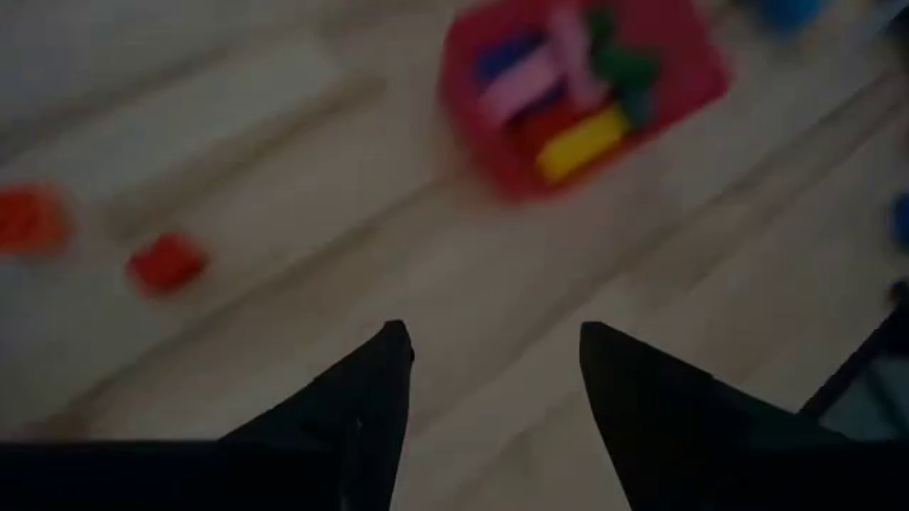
Fingertips to the red block near <168, 263>, what's the distance?
=> 8.6 in.
my fingertips and the yellow block near <591, 136>: how far apart?
=> 10.8 in.
After a 2.8 in push forward along its pointing axis, is the end effector still shy of the orange block near <33, 210>?
=> Yes.
The orange block near <33, 210>, relative to the gripper: left side or right side?
=> Left.
